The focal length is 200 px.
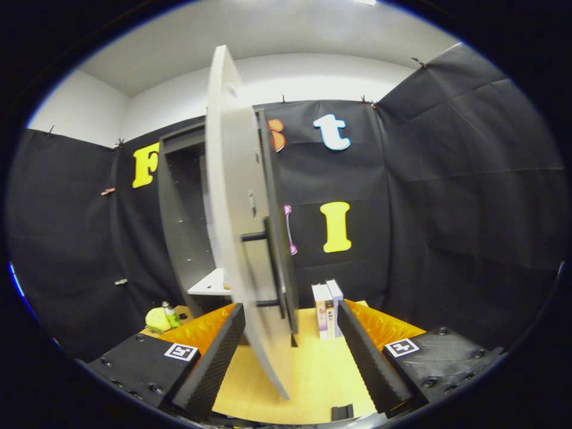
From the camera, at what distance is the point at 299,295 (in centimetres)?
97.1

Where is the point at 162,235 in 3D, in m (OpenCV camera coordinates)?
(-0.685, 0.122, 0.924)

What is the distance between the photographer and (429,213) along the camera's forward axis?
723 mm

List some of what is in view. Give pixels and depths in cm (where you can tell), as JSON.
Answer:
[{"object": "dark cabinet", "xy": [180, 209], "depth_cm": 64.4}, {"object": "small black block", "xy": [342, 412]}, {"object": "wooden table", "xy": [322, 376]}, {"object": "white shelf", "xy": [210, 285], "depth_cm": 63.0}, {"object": "small bottle", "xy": [170, 314], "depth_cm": 64.8}, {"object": "dark bar handle", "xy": [275, 262]}]

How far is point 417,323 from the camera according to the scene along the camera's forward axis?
71.4cm

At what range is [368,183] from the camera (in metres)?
0.966

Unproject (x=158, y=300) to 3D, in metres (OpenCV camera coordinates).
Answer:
(-0.804, 0.604, 0.918)

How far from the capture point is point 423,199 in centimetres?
75.1

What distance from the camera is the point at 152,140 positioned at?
929mm

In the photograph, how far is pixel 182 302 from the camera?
0.927 metres

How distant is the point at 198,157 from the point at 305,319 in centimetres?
100.8

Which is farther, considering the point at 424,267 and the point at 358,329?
the point at 424,267

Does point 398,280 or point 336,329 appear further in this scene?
point 398,280

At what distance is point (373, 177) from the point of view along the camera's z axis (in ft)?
3.167

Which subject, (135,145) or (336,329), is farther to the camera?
(135,145)

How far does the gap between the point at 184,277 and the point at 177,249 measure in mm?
114

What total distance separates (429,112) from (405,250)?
0.806m

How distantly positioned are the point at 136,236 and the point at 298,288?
1.013 meters
